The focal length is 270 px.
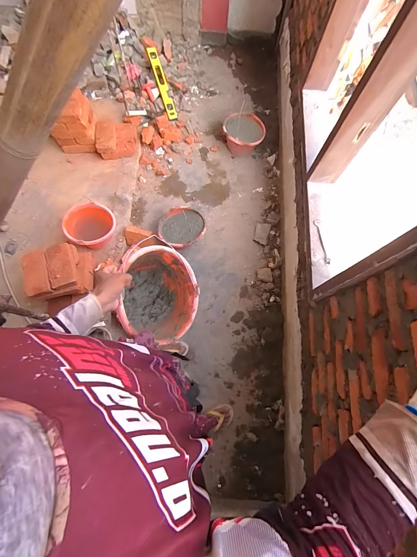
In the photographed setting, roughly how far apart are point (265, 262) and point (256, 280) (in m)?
0.12

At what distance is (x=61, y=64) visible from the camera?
270 mm

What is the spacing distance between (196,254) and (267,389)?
854 mm

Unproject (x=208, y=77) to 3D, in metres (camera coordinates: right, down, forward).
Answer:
(0.000, -1.565, 2.105)

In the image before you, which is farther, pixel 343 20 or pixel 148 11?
pixel 148 11

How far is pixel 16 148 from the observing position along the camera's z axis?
0.39 metres

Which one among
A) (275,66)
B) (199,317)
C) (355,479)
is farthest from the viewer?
(275,66)

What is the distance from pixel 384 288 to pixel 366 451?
18.45 inches

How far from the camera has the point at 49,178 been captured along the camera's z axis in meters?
1.73

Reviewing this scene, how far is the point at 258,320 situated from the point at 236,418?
20.61 inches

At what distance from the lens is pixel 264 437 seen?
4.628ft

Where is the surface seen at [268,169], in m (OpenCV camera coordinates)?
(0.408, -0.734, 1.828)

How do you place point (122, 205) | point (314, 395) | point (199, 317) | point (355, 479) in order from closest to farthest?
point (355, 479), point (314, 395), point (199, 317), point (122, 205)

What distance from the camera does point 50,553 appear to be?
128mm

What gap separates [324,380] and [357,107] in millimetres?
929

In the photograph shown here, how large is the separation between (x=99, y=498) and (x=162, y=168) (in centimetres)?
189.5

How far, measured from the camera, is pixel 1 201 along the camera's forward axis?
55.2 cm

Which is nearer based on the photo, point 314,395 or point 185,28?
point 314,395

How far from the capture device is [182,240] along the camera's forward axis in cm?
149.0

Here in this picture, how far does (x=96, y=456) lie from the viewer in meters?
0.19

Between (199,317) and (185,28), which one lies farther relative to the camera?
(185,28)

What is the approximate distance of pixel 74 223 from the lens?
1.45 m

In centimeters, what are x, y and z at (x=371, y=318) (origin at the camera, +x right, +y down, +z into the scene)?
(42.8, 10.6, 70.3)
